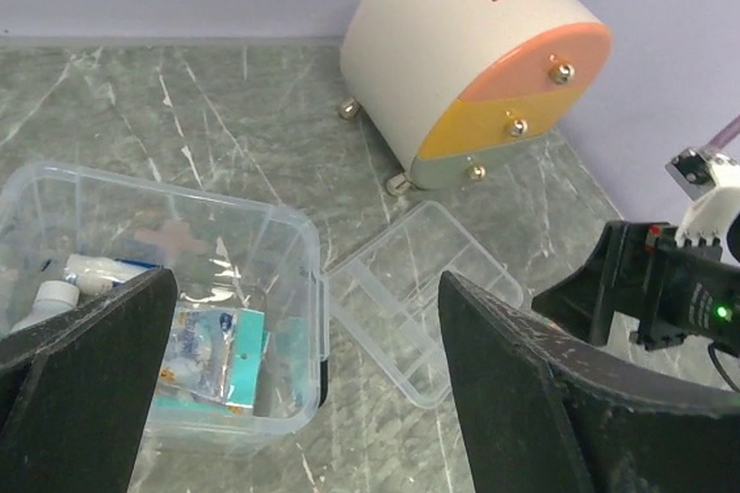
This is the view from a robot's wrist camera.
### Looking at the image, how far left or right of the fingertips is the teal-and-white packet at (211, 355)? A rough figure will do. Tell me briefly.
Maybe 9 cm left.

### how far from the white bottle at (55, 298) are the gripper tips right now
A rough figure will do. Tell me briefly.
Approximately 31 cm.

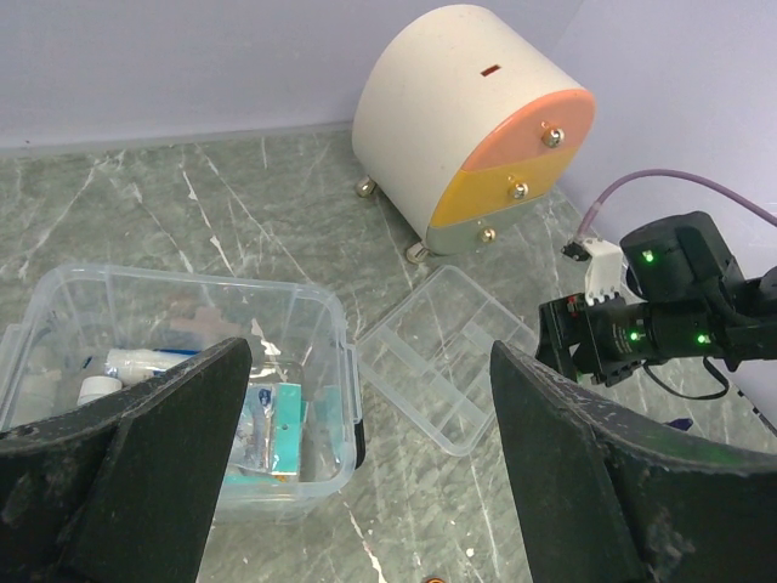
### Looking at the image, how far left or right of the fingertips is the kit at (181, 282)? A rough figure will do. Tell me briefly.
Maybe 16 cm left.

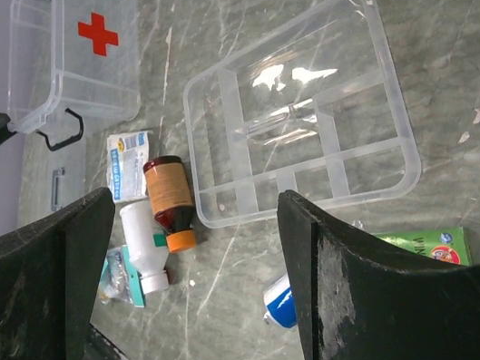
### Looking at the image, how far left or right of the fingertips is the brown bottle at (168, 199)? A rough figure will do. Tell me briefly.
Maybe 4 cm left.

